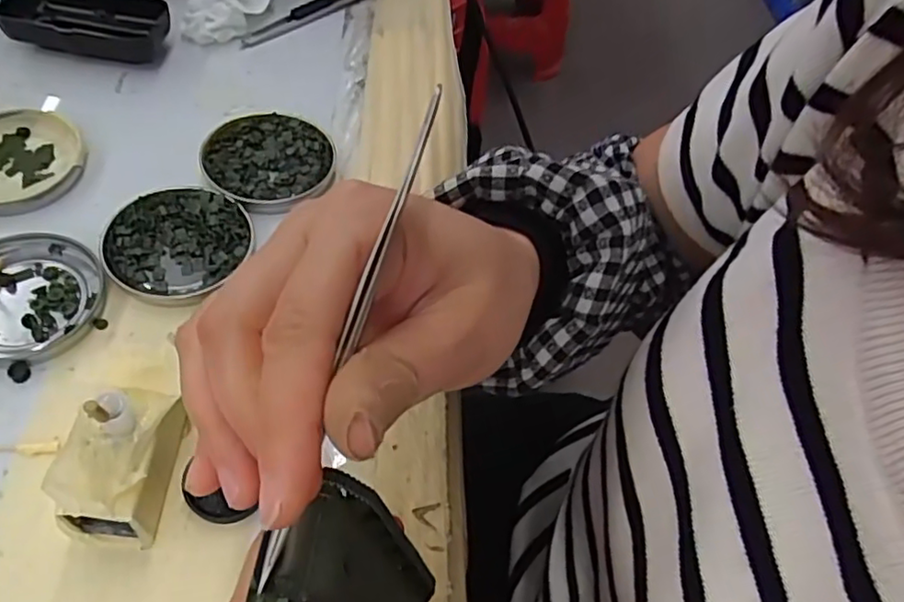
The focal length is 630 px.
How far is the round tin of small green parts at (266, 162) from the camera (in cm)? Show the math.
Edge pixels: (199, 160), (334, 160)
Real span ≈ 8.2 cm
Span in the image = 334 - 199 = 135 px
Depth = focal length × real span / span in the image = 630 × 8.2 / 135 = 38.3 cm
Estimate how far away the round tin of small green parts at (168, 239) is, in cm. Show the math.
Edge pixels: (100, 246), (252, 246)
Real span ≈ 8.2 cm
Span in the image = 252 - 100 = 152 px
Depth = focal length × real span / span in the image = 630 × 8.2 / 152 = 34.0 cm
